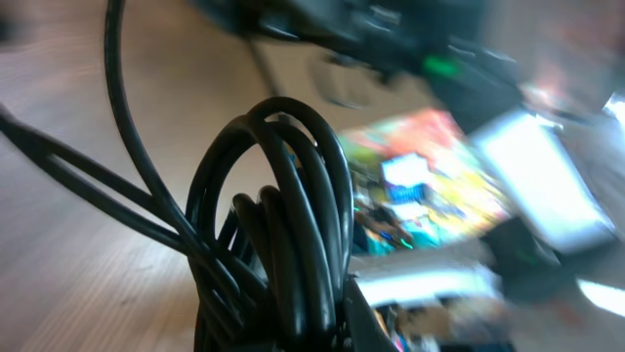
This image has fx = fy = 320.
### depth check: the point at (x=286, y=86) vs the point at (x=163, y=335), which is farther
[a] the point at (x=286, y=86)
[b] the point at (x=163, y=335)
a

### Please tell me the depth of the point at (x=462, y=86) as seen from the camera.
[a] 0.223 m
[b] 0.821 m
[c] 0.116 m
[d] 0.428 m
a

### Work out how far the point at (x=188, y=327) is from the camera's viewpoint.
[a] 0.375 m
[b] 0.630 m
a

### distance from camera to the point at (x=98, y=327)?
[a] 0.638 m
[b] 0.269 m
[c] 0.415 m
b

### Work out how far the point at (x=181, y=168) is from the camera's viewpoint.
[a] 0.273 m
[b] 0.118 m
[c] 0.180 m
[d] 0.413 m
d

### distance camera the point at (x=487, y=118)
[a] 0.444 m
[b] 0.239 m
b

